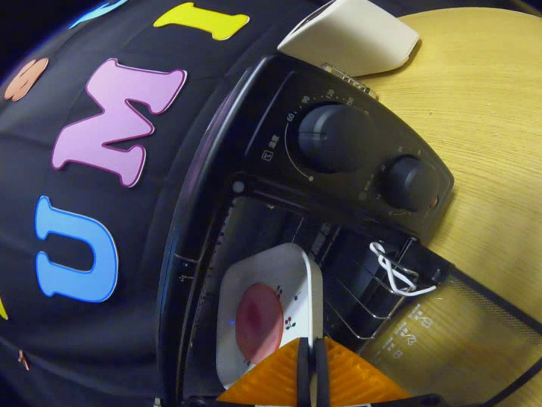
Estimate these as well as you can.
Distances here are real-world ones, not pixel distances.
Operator: Tell me the distance between the point at 127,278 and the point at 359,158. Tell me briefly.
Robot: Around 75.0 cm.
Operator: depth from camera for the point at 359,336
Answer in a sentence.
Robot: That's 17.1 cm.
Operator: How far away from the viewer does the point at 359,158 sit? Tell me briefly.
Robot: Approximately 10.9 cm.
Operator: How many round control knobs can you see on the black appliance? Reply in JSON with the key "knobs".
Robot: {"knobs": 2}
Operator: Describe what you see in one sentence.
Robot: A black toaster oven stands open on a light wooden table beside a dark cloth with colourful letters, and a white dish holding a pink oval item is in the oven just beyond orange gripper fingers.
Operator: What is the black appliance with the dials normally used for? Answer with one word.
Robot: Cooking
